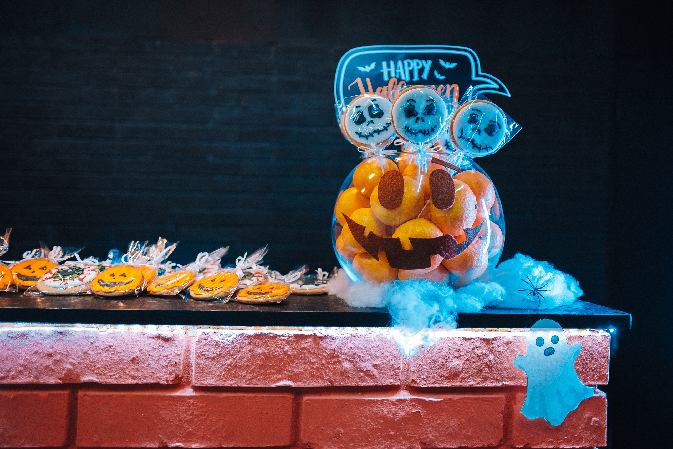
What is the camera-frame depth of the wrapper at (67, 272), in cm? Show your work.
Edge pixels: (24, 292), (91, 291)
True size across the line of sight ≈ 10.2 cm
Size in pixels = √((91 − 24)² + (292 − 291)²) = 67 px
Focal length ≈ 450 px
Depth = focal length × true size / size in pixels = 450 × 10.2 / 67 = 68.5 cm
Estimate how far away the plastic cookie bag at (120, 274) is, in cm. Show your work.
Edge pixels: (93, 293), (146, 242)
True size across the line of sight ≈ 11.1 cm
Size in pixels = √((146 − 93)² + (293 − 242)²) = 74 px
Depth = focal length × true size / size in pixels = 450 × 11.1 / 74 = 67.5 cm
